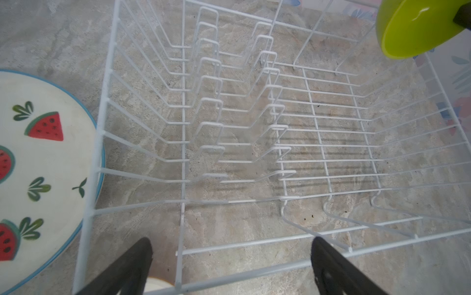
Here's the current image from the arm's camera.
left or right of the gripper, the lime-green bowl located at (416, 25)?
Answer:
right
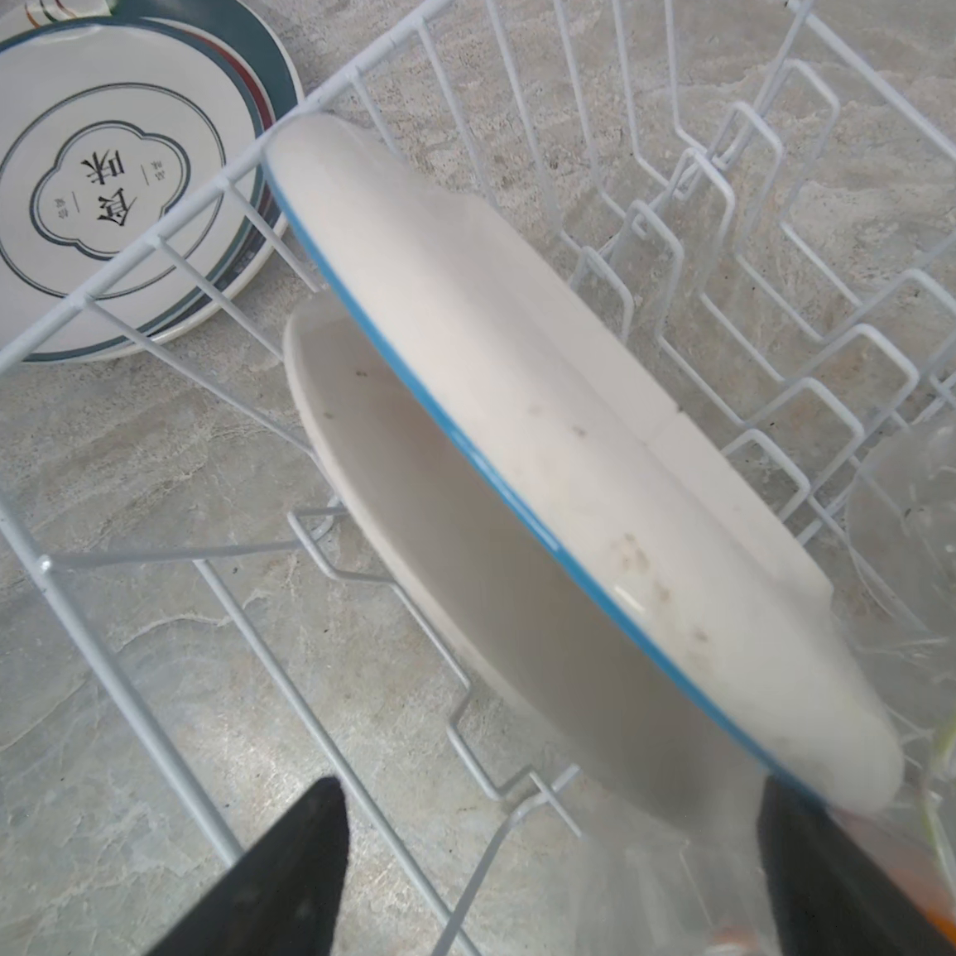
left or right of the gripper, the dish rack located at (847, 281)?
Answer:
right
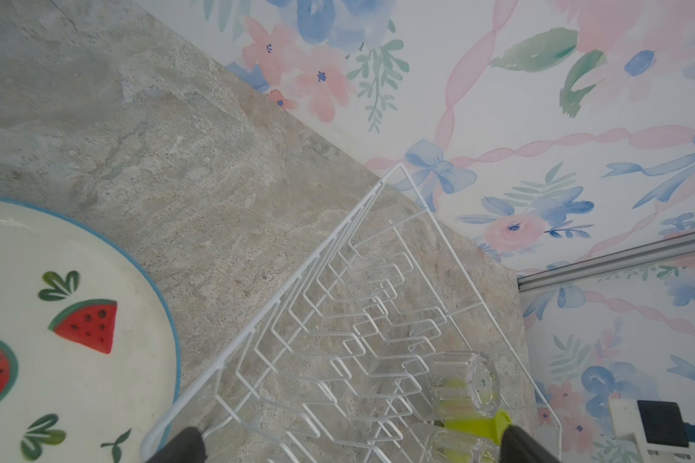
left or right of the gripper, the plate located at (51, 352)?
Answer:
left
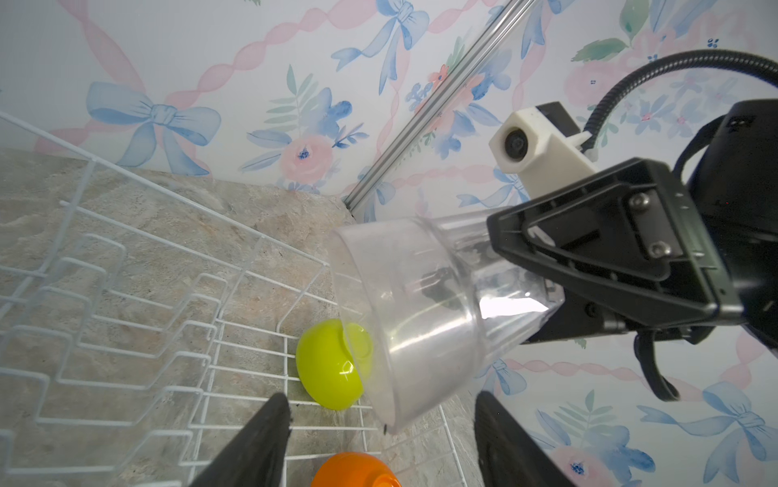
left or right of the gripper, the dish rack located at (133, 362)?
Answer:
left
